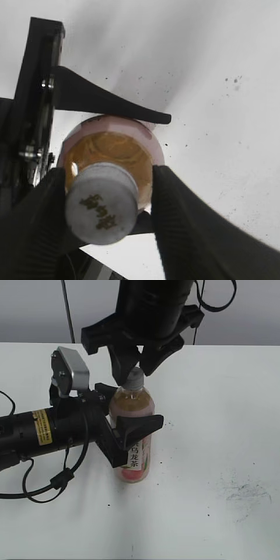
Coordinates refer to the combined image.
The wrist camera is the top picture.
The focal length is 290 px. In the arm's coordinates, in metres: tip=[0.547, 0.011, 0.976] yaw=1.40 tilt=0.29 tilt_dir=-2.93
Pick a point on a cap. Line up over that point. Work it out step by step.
Cap: at (101, 204)
Going straight down, the gripper lands at: (110, 189)
Gap right in the picture ≈ -0.001 m
Gap up in the picture ≈ 0.002 m
Picture right, in the arm's axes = (cos(yaw), sin(yaw)) = (cos(1.40), sin(1.40)) = (0.170, 0.985)
Picture up, in the arm's axes = (-sin(yaw), cos(yaw)) = (-0.985, 0.170)
Move = gap right * picture right + gap up * picture up = -0.001 * (0.170, 0.985) + 0.002 * (-0.985, 0.170) = (-0.002, -0.001) m
New position = tip + move = (0.547, 0.011) + (-0.002, -0.001) = (0.545, 0.010) m
Length of the move = sqrt((-0.002)^2 + (-0.001)^2) = 0.002 m
Lined up before moving (within 0.02 m)? 0.002 < 0.02, so yes
